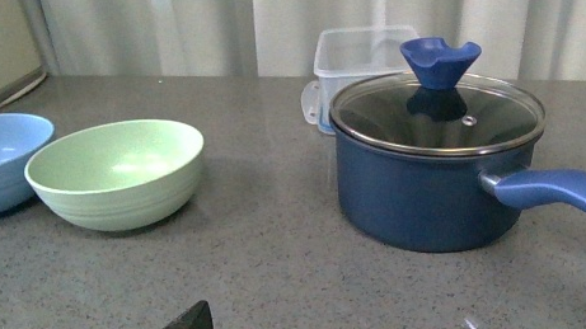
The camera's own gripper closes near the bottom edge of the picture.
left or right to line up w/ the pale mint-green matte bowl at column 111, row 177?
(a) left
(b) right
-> a
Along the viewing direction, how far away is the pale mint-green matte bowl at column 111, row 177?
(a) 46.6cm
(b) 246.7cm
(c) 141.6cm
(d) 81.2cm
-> a
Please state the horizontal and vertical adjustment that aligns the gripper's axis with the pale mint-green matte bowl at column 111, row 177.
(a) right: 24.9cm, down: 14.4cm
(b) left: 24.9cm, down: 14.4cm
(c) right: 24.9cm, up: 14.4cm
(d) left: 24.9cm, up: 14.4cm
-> b
